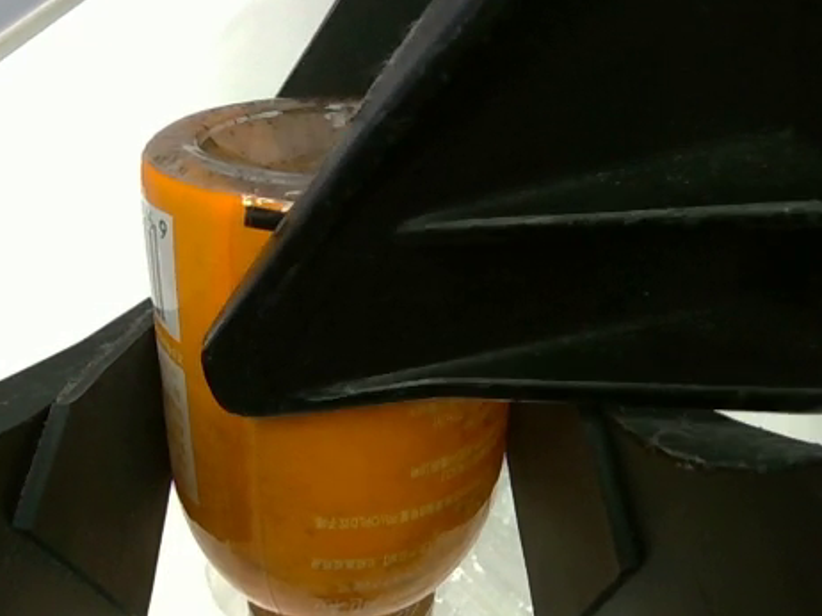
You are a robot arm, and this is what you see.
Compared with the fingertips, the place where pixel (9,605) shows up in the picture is lower.
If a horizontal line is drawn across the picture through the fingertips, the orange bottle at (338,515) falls below it.
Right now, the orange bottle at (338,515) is 2.1 inches from the gripper tips.
